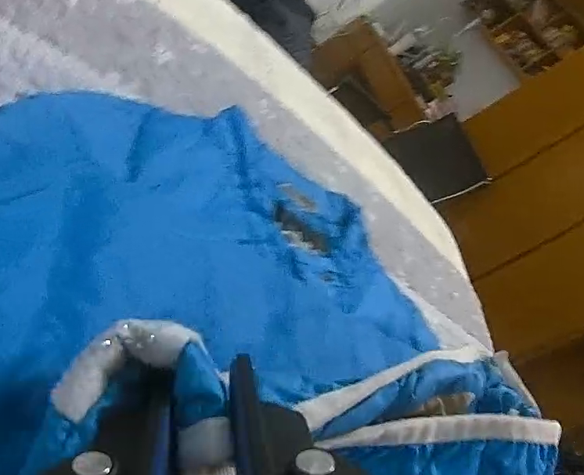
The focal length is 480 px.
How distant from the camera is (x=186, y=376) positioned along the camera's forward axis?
4.11 inches

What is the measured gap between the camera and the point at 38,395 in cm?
10.8

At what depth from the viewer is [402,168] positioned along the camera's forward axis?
83.89 inches

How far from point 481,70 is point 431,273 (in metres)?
2.674

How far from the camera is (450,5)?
115.49 inches

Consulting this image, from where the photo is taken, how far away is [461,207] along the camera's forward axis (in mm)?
2001

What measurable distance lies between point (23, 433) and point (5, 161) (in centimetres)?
8.6

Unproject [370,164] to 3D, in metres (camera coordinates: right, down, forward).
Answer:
(0.114, -0.104, 0.682)

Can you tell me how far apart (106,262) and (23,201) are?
3.6 centimetres

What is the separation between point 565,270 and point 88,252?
1.840 m

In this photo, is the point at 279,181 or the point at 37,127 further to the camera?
the point at 279,181

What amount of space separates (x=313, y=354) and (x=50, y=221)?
0.565ft

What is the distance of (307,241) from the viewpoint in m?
0.357

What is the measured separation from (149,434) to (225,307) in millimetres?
140

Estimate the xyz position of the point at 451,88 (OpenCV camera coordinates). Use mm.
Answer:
(1083, -977, 2982)

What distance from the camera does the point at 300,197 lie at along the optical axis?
0.383 metres

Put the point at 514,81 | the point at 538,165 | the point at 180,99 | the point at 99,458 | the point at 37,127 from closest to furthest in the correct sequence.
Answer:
the point at 99,458 < the point at 37,127 < the point at 180,99 < the point at 538,165 < the point at 514,81

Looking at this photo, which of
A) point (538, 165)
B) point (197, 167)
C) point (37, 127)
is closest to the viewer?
point (37, 127)

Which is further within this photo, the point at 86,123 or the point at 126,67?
the point at 126,67

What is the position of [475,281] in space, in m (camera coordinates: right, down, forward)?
(0.743, 0.164, 1.839)

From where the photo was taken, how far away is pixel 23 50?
221 mm

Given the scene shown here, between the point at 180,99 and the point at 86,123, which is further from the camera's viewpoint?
the point at 180,99

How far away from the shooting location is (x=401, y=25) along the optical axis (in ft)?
9.648
